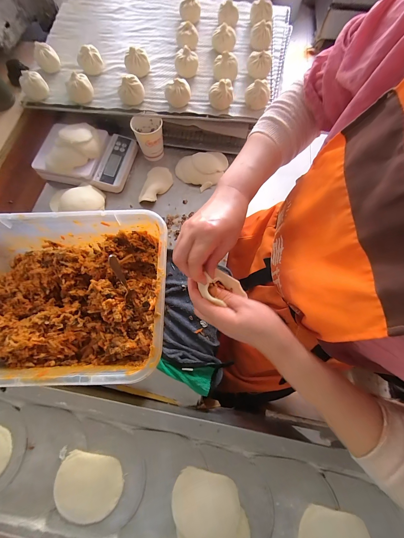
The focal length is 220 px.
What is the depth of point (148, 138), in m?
0.520
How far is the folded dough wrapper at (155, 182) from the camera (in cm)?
54.9
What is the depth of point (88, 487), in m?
0.338
